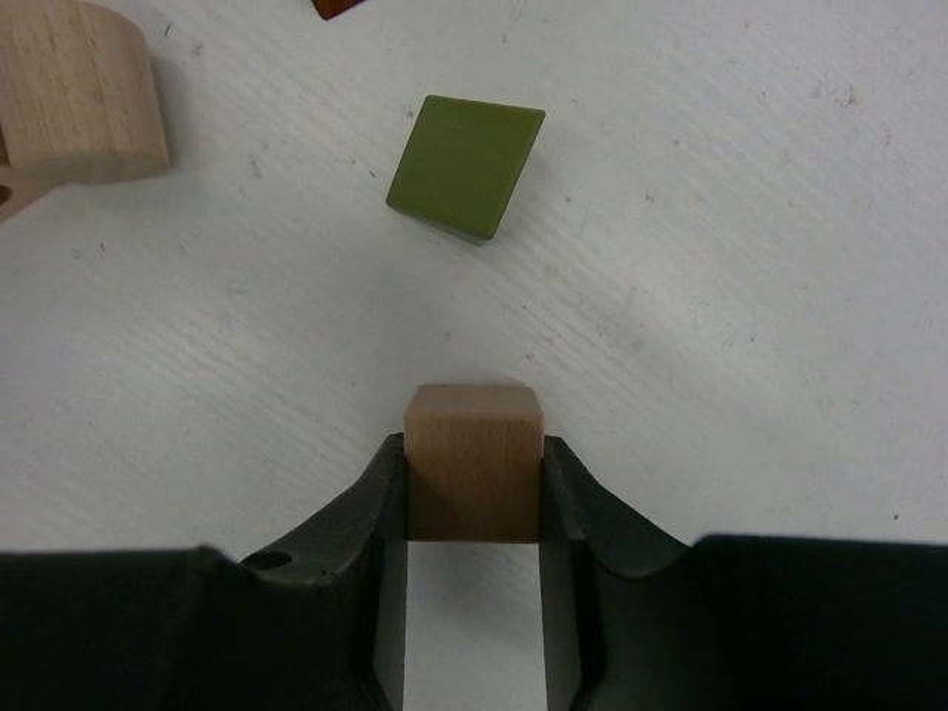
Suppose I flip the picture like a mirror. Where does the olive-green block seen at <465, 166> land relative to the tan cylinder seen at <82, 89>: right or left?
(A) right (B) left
B
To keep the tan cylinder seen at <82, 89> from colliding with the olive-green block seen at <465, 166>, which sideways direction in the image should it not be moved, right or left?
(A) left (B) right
B
